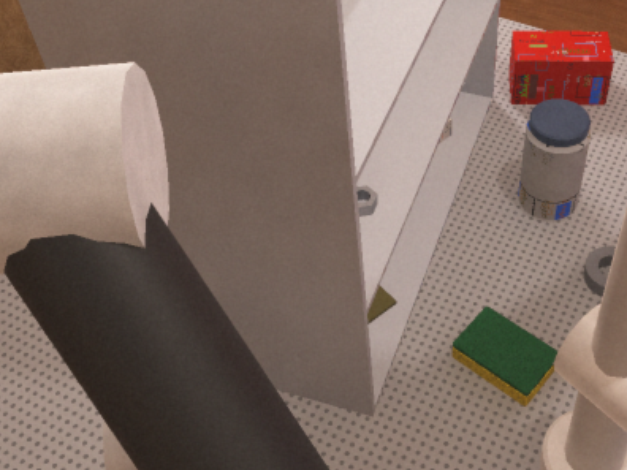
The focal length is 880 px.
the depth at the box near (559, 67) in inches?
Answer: approx. 43.4 inches
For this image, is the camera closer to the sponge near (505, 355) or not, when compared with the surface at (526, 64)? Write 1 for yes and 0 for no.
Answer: 1
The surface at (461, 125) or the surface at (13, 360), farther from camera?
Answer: the surface at (461, 125)
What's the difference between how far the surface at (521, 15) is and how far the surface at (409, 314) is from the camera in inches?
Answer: approx. 63.9 inches
